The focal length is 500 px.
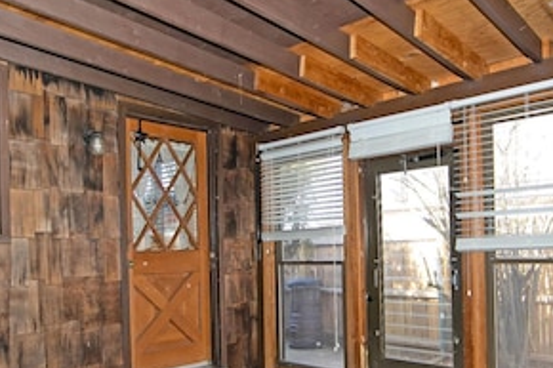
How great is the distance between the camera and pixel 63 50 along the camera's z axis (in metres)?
2.94

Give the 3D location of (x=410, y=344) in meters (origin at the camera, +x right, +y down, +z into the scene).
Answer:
(1.04, 1.24, 3.62)

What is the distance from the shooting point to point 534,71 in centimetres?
303

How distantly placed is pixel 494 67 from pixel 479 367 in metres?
2.03

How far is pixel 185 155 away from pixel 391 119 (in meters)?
1.78

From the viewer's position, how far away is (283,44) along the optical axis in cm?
317

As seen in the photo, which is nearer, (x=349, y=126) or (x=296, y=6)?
(x=296, y=6)

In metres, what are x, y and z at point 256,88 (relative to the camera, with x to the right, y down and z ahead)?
(-0.12, -0.62, 3.50)

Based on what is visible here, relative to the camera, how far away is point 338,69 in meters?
3.62

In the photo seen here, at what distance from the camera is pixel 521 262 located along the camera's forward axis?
311cm

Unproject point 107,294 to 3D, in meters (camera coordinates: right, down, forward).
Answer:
(-1.20, 0.81, 3.54)

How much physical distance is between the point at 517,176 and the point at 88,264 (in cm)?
293

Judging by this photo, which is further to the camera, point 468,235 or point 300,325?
point 300,325

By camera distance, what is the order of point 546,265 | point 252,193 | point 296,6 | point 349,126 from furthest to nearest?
point 252,193, point 349,126, point 546,265, point 296,6

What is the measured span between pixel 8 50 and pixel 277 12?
171 centimetres

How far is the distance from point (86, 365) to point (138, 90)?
1.96 m

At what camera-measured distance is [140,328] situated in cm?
386

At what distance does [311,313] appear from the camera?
436cm

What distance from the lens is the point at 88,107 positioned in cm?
363

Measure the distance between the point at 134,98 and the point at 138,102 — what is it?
0.24 ft

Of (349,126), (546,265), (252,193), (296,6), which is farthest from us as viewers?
(252,193)

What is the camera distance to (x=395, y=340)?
12.2 feet

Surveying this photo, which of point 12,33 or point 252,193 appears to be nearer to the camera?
point 12,33
